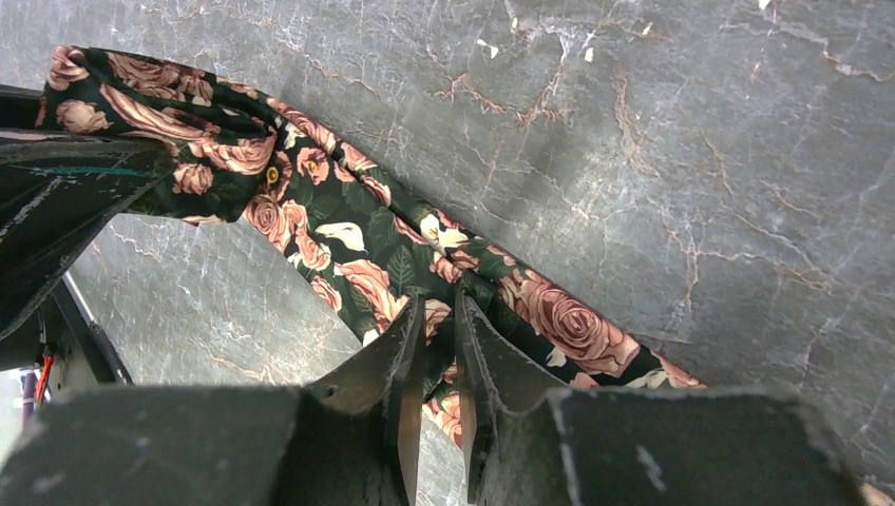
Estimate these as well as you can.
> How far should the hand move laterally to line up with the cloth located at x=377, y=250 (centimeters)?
Left 2.3 centimeters.
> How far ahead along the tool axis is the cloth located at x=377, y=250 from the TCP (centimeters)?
2.3 centimeters.
